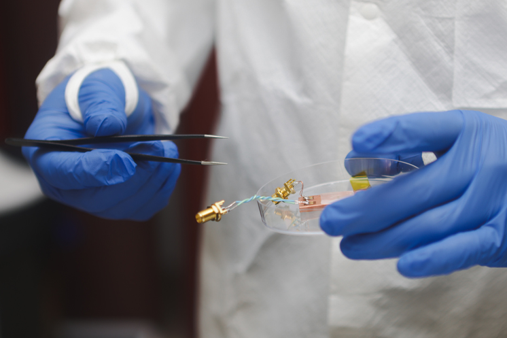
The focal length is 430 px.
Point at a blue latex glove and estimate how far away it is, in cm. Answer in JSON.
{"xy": [463, 196], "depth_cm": 22.7}
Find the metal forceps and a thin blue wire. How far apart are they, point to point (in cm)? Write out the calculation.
Metal forceps: pixel (113, 140), depth ≈ 28.0 cm
Thin blue wire: pixel (264, 198), depth ≈ 26.7 cm
Difference in the image plane ≈ 10.6 cm
Depth difference = 28.0 - 26.7 = 1.3 cm
Distance = sqrt(difference in the image plane^2 + depth difference^2) = sqrt(10.6^2 + 1.3^2) = 10.7 cm
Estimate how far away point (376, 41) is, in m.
0.312
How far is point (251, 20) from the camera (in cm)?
36.8
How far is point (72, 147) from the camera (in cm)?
29.1
